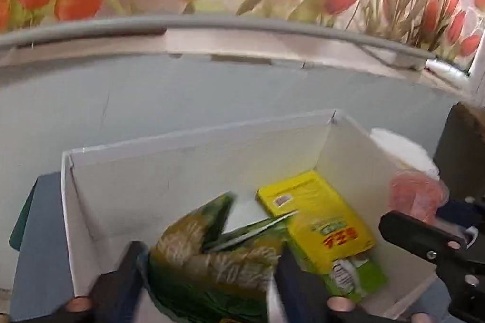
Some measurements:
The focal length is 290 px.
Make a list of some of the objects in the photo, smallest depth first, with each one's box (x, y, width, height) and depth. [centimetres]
1. green package: [323, 254, 64, 49], 26.2 cm
2. yellow package: [257, 170, 118, 105], 28.4 cm

